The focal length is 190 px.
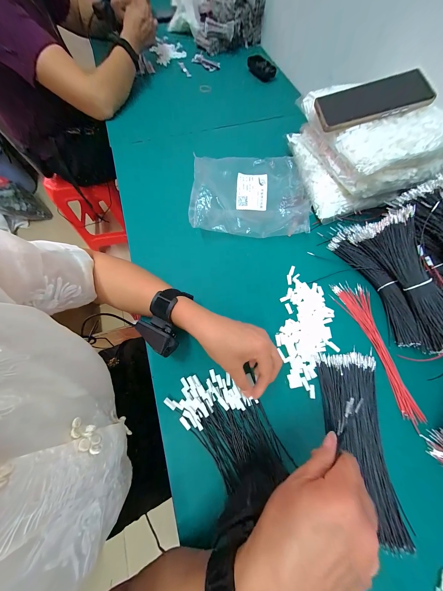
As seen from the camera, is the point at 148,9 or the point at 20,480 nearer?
the point at 20,480

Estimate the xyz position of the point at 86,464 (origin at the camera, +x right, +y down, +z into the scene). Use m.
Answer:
(-0.134, 0.167, 0.188)

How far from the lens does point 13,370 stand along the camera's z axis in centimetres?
17.8

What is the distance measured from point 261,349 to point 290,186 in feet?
1.236

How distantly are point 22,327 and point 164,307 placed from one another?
0.454ft

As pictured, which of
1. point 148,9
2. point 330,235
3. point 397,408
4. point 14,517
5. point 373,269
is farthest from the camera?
point 148,9

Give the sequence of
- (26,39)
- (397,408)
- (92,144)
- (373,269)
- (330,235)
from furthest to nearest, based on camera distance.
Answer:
(92,144), (26,39), (330,235), (373,269), (397,408)

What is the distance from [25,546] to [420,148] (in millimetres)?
646

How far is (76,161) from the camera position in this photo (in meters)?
0.771

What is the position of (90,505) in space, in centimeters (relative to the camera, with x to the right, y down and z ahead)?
(-13.3, 21.4, 19.3)

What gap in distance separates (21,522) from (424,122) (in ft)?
2.204

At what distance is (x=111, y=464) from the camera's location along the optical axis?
0.723 feet

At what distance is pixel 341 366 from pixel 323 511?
197mm

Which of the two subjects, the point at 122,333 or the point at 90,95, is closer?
the point at 90,95

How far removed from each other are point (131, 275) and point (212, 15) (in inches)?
38.57

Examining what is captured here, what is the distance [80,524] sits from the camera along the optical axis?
179mm

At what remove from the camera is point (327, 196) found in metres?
0.397

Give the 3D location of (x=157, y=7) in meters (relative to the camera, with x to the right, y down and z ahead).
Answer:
(-0.265, -1.193, 0.785)

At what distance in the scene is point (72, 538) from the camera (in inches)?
6.65

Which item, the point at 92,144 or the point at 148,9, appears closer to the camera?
the point at 148,9

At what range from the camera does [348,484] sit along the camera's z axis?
0.526 ft

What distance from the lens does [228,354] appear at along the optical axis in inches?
9.46

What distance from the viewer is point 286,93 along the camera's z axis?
677mm
